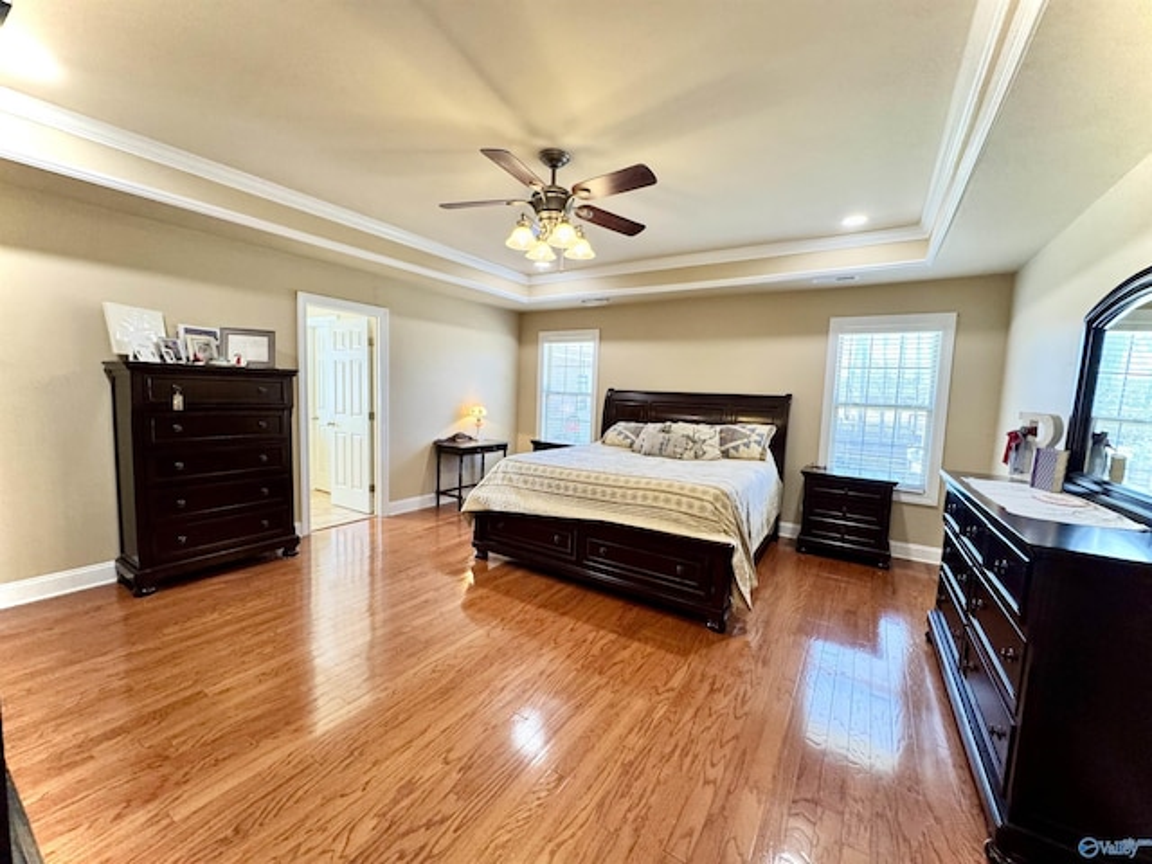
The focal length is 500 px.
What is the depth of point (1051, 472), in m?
2.405
